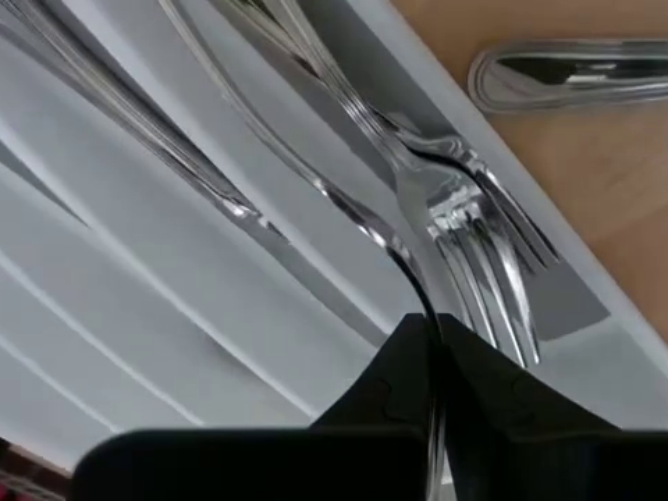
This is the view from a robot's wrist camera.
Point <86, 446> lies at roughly 256 millimetres from the camera.
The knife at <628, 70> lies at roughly 113 millimetres from the camera.
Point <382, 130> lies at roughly 139 millimetres from the camera.
